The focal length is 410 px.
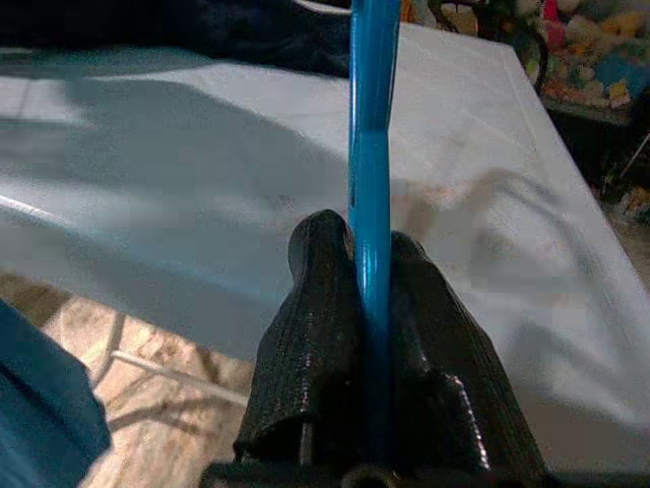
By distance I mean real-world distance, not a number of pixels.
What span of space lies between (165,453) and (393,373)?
0.886 meters

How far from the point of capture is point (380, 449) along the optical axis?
65 mm

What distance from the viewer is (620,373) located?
147 mm

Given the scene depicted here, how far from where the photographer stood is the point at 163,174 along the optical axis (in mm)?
193

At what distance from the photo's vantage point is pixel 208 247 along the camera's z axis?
158mm

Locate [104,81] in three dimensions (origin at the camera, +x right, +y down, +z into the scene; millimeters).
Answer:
(-148, -107, 277)

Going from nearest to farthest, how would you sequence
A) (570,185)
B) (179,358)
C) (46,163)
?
(46,163), (570,185), (179,358)

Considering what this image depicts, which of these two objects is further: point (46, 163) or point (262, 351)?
point (46, 163)

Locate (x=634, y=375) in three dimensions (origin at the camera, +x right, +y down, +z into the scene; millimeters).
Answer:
(111, 48, 147)

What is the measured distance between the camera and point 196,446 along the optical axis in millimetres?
811

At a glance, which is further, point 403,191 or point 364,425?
point 403,191

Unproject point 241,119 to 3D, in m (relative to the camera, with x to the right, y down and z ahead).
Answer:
(-0.052, -0.076, 0.260)

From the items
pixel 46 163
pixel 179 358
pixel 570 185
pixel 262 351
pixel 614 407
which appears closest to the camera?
pixel 262 351

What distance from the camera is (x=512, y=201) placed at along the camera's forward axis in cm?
23.8

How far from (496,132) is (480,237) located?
0.168 metres

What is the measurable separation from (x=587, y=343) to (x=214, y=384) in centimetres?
87.8

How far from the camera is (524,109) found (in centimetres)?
39.8

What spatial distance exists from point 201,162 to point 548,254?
178mm

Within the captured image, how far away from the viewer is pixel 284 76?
0.349 meters

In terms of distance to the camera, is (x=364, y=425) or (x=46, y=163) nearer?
(x=364, y=425)

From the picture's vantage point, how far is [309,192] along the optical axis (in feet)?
0.667

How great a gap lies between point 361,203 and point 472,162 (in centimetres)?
22.0

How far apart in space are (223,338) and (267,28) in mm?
320
